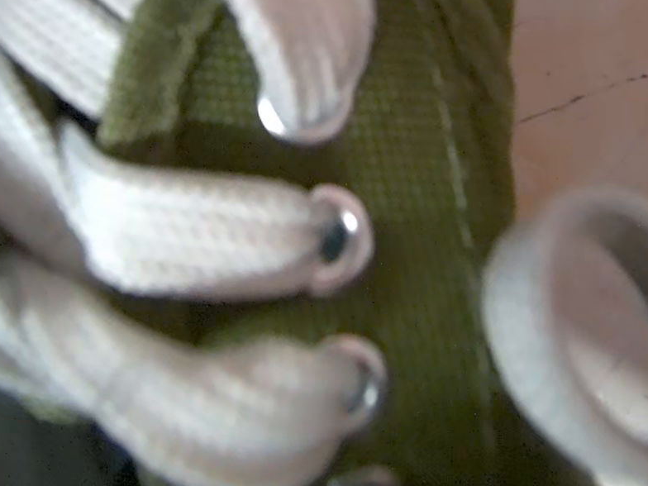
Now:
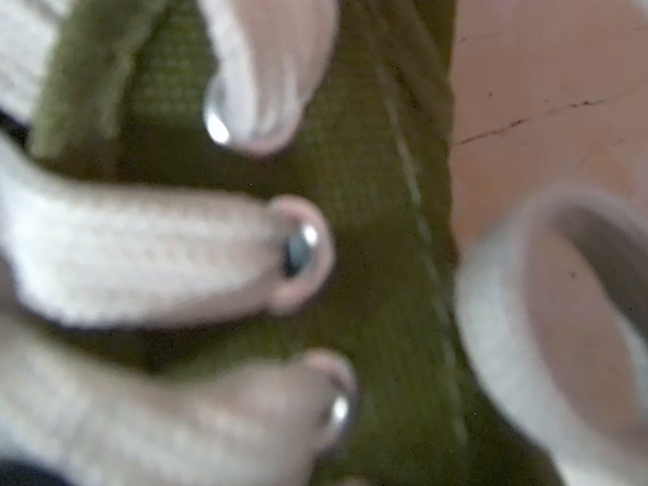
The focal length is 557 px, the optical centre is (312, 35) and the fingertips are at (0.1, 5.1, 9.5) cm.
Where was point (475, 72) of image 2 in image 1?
[532, 53]
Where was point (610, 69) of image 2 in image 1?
out of view
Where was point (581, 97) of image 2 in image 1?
[639, 70]
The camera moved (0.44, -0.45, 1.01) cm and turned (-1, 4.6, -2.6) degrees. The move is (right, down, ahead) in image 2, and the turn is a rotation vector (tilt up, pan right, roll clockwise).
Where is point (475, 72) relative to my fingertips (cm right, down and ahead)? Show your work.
Match in image 1: (532, 53)
Lens distortion: small
Corrected for the turn = (532, 53) rotated by (1, -4.6, 2.6) degrees = (481, 52)
Parallax in y = 52 - 72 = -20 px
Pixels from centre = 52 - 35 = 17 px
Depth = (focal length * move down - pixels from centre * move ahead) / parallax = (557 * (-0.45) - 17 * 1.01) / (-20) = (-250.65 - 17.17) / (-20) = -267.82 / (-20) = 13.4 cm
Right of the camera = (x - centre x) * depth / focal length = (475 - 312) * 13.4 / 557 = 3.9 cm
Down from the camera = (y - centre y) * depth / focal length = (72 - 35) * 13.4 / 557 = 0.9 cm
Offset = (right, down, depth) - fingertips = (3.9, 0.9, 13.4) - (0.1, 5.1, 9.5) = (3.8, -4.2, 3.9) cm
Would closing now pinch that exact spot? no
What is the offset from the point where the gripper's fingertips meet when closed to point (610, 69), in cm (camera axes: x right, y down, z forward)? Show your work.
Match in image 1: out of view, so can't triangulate
Estimated depth ≈ 12.4 cm
Right of the camera = (x - centre x) * depth / focal length = (610 - 312) * 12.4 / 557 = 6.6 cm
Down from the camera = (y - centre y) * depth / focal length = (69 - 35) * 12.4 / 557 = 0.8 cm
Offset = (right, down, depth) - fingertips = (6.6, 0.8, 12.4) - (0.1, 5.1, 9.5) = (6.5, -4.3, 2.9) cm
Would closing now pinch that exact spot? no
